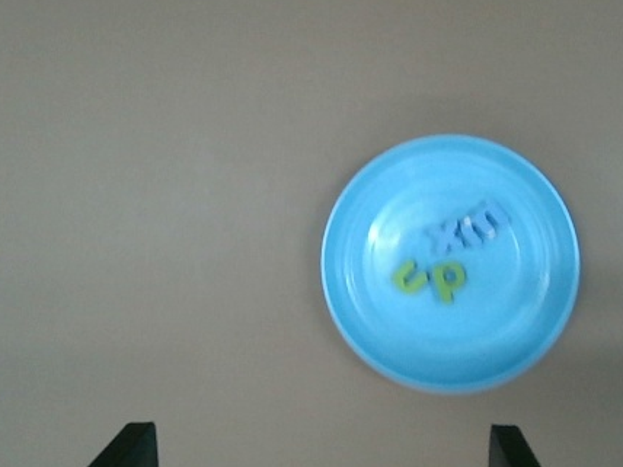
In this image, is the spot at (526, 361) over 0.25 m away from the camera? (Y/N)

Y

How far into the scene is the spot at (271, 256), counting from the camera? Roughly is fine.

About 0.48 m

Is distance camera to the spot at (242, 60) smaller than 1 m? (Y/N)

Y

